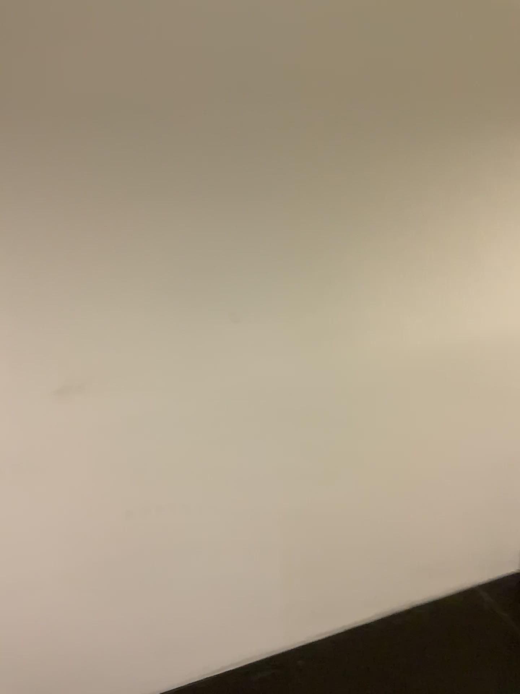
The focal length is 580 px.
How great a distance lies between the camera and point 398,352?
5.06ft

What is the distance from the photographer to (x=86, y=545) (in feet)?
4.59

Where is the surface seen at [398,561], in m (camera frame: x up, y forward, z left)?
(-0.68, 1.79, -0.43)

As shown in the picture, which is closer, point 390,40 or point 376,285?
point 390,40

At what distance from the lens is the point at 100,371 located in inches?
50.0

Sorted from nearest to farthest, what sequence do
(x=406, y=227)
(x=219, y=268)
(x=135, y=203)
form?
(x=135, y=203) < (x=219, y=268) < (x=406, y=227)

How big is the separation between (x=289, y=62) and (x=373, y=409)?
888 millimetres

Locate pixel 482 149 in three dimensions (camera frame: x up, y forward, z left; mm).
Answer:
(452, 1377, -531)

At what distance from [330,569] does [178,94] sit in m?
1.32

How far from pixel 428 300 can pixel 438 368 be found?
205 millimetres

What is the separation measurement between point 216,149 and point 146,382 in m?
0.53

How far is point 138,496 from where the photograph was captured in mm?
1402

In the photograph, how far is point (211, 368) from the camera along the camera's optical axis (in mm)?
1361

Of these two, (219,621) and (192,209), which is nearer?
(192,209)

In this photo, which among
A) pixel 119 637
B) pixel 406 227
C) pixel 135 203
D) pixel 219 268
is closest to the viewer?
pixel 135 203

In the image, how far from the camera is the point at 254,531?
5.12 feet

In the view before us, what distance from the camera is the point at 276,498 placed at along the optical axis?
1.55 meters

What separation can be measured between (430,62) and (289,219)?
476mm

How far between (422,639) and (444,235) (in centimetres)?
120

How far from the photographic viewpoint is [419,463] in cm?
170

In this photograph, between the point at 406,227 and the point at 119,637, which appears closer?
the point at 406,227

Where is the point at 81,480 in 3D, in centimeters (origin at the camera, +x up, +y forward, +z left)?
(-32, 134, 41)

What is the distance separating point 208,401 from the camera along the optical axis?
1.39 meters
